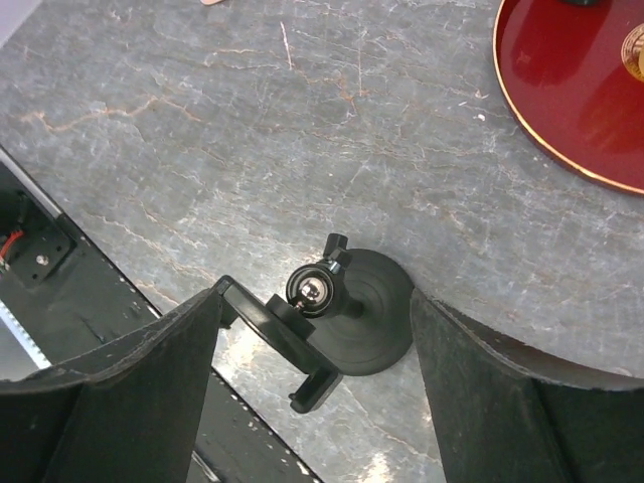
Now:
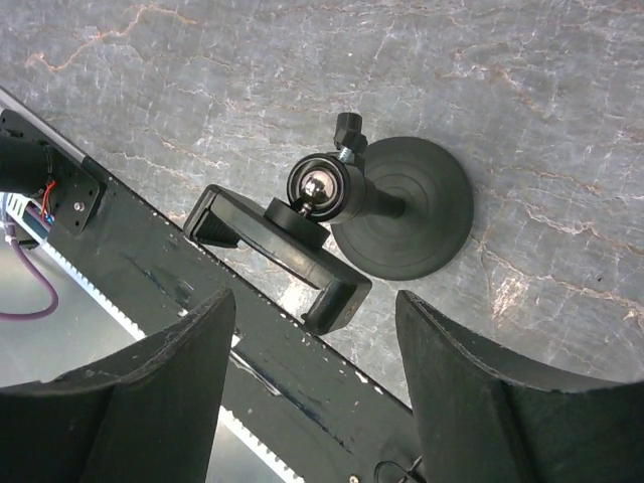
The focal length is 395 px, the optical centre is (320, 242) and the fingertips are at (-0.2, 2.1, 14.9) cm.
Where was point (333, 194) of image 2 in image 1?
[323, 298]
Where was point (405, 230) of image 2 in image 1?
[360, 330]
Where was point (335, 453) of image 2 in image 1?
out of view
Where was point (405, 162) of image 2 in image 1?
[367, 272]
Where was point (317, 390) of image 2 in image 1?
[256, 479]
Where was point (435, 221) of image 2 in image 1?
[387, 326]
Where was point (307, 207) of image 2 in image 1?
[300, 305]
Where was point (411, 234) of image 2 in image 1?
[365, 335]
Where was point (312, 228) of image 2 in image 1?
[304, 323]
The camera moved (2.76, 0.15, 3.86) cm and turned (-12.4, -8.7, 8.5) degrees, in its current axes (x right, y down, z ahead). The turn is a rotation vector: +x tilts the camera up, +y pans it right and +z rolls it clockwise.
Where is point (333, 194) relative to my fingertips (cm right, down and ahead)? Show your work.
In image 1: (323, 298)
Lens distortion: small
Corrected for the turn = (323, 298) rotated by (12.4, 8.7, -8.5) degrees = (385, 207)
Parallax in x = 385 - 333 = 52 px
Pixels from centre = 385 - 320 = 65 px
Depth = (focal length · move right - pixels from centre · move ahead) / parallax = (395 · 2.76 - 65 · 3.86) / 52 = (1090.2 - 250.9) / 52 = 839.3 / 52 = 16.1 cm
Right of the camera = (x - centre x) · depth / focal length = (333 - 320) · 16.1 / 395 = 0.5 cm
Down from the camera = (y - centre y) · depth / focal length = (194 - 242) · 16.1 / 395 = -2.0 cm
From the fingertips = (right, down, depth) - fingertips = (0.5, -2.0, 16.1) - (-0.2, 2.1, 14.9) = (0.7, -4.1, 1.2) cm
Between the fingers? no
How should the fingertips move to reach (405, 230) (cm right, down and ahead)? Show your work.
In image 1: (360, 330)
Lens distortion: small
Corrected for the turn = (360, 330) rotated by (12.4, 8.7, -8.5) degrees = (427, 233)
Parallax in x = 427 - 405 = 22 px
Pixels from centre = 427 - 320 = 107 px
Depth = (focal length · move right - pixels from centre · move ahead) / parallax = (395 · 2.76 - 107 · 3.86) / 22 = (1090.2 - 413.02) / 22 = 677.18 / 22 = 30.8 cm
Right of the camera = (x - centre x) · depth / focal length = (405 - 320) · 30.8 / 395 = 6.6 cm
Down from the camera = (y - centre y) · depth / focal length = (230 - 242) · 30.8 / 395 = -0.9 cm
From the fingertips = (right, down, depth) - fingertips = (6.6, -0.9, 30.8) - (-0.2, 2.1, 14.9) = (6.8, -3.0, 15.9) cm
Between the fingers? no
